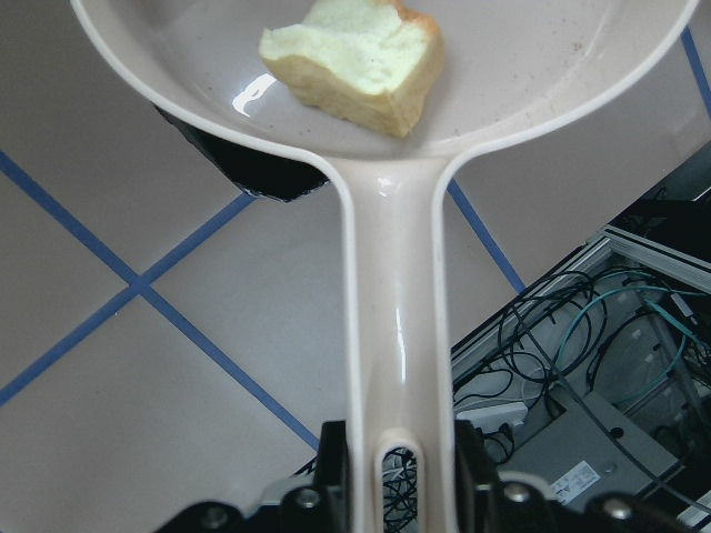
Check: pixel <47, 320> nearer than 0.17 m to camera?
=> No
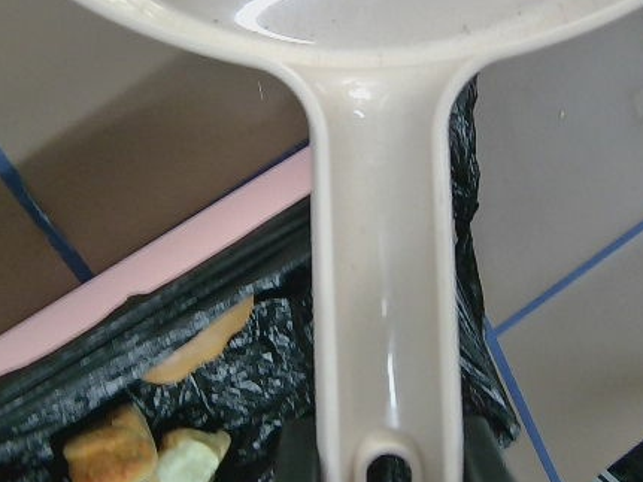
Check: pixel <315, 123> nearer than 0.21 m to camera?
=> Yes
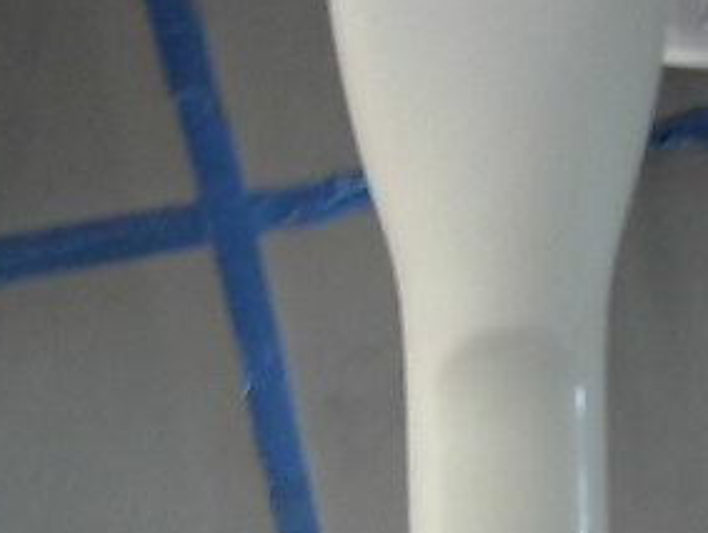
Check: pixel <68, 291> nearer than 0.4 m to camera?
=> Yes
